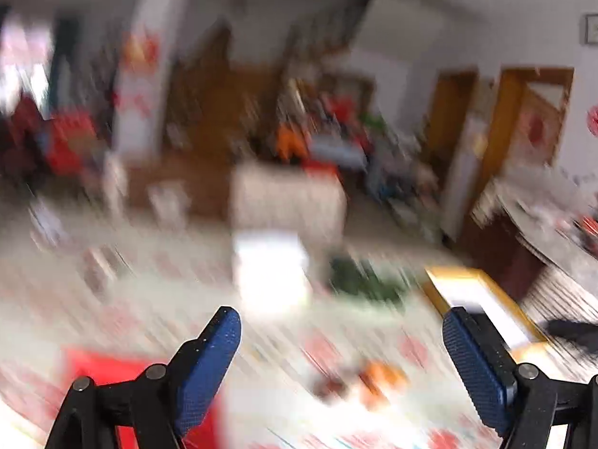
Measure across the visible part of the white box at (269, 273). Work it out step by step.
Physical size ≈ 15.7 cm
Edges: (233, 277), (308, 270)
Size in pixels = √((308 - 233)² + (277 - 270)²) = 75 px
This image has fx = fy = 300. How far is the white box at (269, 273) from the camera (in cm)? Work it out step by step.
Distance = focal length · physical size / size in pixels = 300 · 15.7 / 75 = 62.8 cm
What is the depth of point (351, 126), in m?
3.127
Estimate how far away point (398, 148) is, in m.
4.112
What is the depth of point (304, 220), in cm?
112.0
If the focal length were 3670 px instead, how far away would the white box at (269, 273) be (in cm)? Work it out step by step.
Distance = focal length · physical size / size in pixels = 3670 · 15.7 / 75 = 768.3 cm
